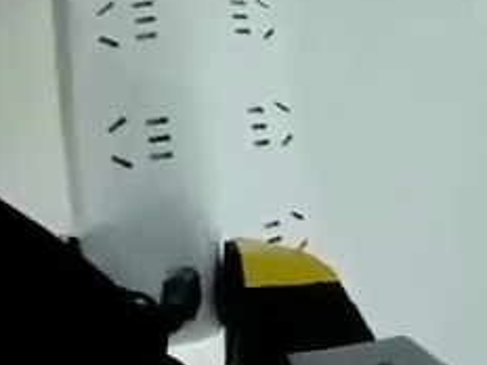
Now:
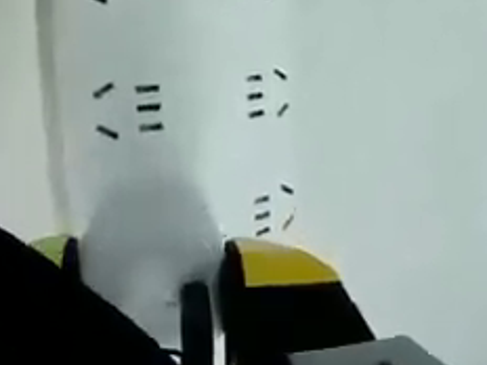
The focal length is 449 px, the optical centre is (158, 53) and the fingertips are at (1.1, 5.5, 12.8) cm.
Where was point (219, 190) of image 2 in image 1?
[228, 213]
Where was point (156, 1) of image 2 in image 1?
[162, 43]
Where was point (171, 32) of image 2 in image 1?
[177, 71]
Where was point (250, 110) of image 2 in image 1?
[255, 139]
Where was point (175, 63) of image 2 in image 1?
[181, 98]
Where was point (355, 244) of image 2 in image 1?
[374, 272]
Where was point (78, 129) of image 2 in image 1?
[95, 160]
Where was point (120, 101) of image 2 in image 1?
[133, 134]
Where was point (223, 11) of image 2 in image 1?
[224, 51]
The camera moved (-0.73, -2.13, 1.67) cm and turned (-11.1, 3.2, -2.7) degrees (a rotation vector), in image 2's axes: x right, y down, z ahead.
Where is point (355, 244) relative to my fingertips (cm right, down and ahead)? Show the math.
Same point in image 1: (374, 272)
Lens distortion: too large to triangulate
Estimated depth ≈ 21.1 cm
Right of the camera ≈ 10.7 cm
Down from the camera ≈ 10.4 cm
From the fingertips = (right, down, depth) - fingertips = (10.7, 10.4, 21.1) - (1.1, 5.5, 12.8) = (9.6, 4.9, 8.3) cm
Between the fingers? no
